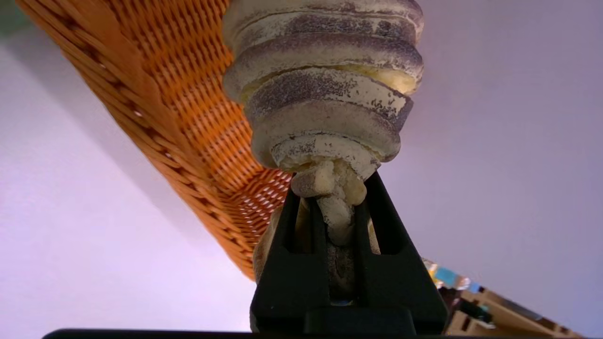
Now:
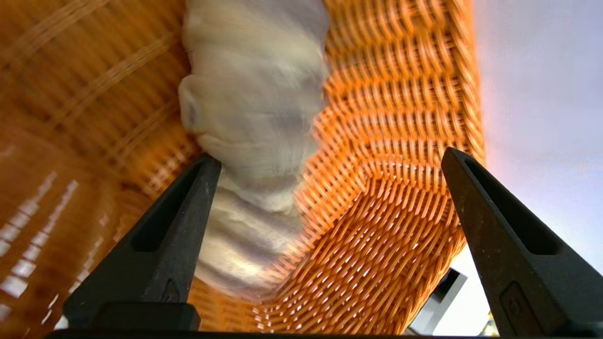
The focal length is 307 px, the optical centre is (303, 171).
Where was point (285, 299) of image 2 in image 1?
[238, 205]
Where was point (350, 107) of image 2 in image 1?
hidden
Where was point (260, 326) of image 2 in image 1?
[220, 213]
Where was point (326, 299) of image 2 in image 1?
[271, 205]
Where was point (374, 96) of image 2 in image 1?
hidden
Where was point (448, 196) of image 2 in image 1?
hidden
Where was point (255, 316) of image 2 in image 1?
[216, 205]
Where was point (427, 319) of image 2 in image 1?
hidden
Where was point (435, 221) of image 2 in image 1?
hidden
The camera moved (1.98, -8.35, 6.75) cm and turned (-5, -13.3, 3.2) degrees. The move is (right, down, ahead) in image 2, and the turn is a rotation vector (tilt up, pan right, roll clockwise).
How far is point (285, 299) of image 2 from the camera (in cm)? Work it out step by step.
In image 1: (238, 205)
Lens distortion: small
Corrected for the turn = (238, 205) rotated by (5, 13.3, -3.2) degrees = (312, 179)
Shift in y = 179 - 299 = -120 px
Pixels from centre = 179 - 171 = 8 px
Depth = (focal length * move down - pixels from centre * move ahead) / shift = (307 * (-8.35) - 8 * 6.75) / (-120) = (-2563.45 - 54) / (-120) = -2617.45 / (-120) = 21.8 cm
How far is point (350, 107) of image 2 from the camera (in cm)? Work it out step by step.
In image 1: hidden, so can't triangulate
Depth: about 19.5 cm
